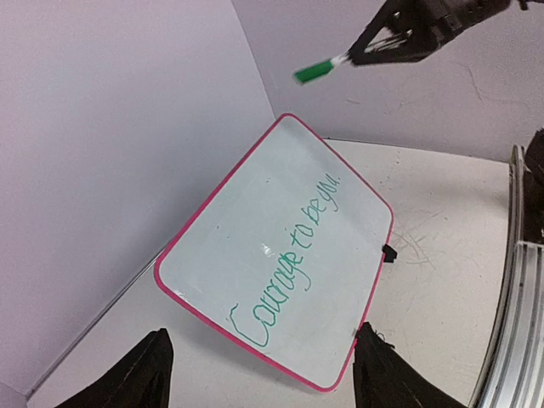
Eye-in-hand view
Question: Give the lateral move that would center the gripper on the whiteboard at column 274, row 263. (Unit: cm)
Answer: right by 1.1 centimetres

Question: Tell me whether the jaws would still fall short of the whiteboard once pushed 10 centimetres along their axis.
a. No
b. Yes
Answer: b. Yes

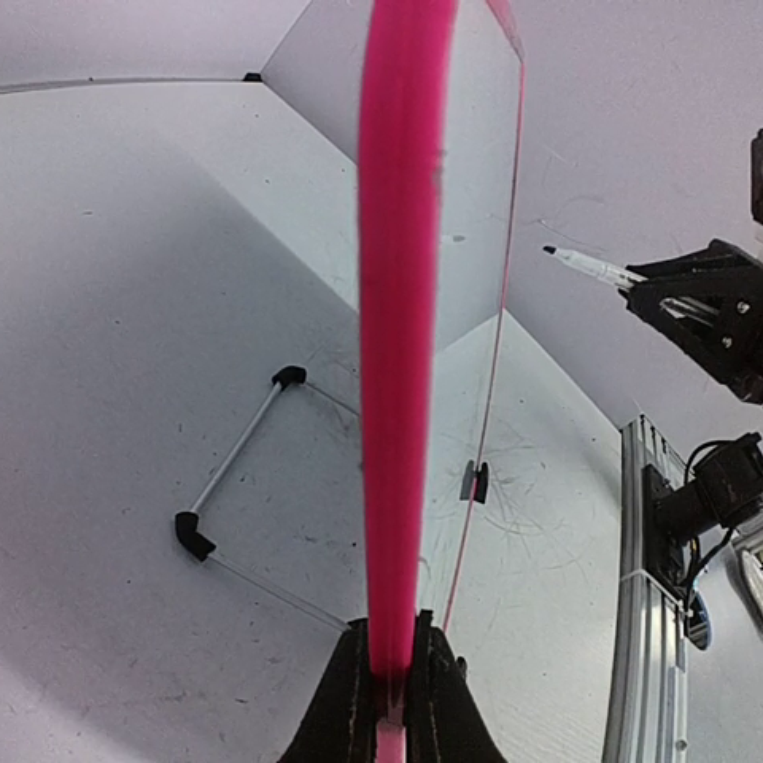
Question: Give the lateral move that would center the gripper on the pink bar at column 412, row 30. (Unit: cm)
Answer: right by 0.1 centimetres

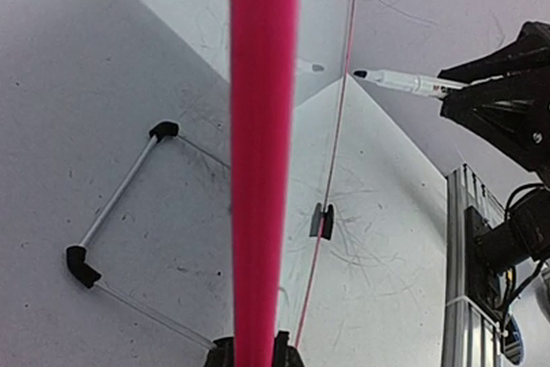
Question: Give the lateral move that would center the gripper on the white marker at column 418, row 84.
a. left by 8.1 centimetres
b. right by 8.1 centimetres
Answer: b. right by 8.1 centimetres

